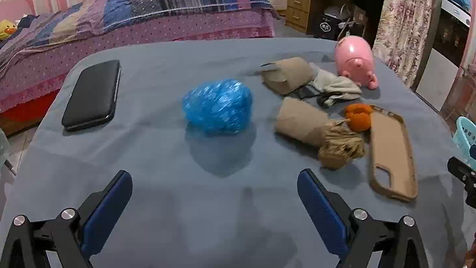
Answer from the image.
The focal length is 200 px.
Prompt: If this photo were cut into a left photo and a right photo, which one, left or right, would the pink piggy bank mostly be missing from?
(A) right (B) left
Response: (B)

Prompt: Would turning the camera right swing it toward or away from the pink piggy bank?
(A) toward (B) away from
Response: (A)

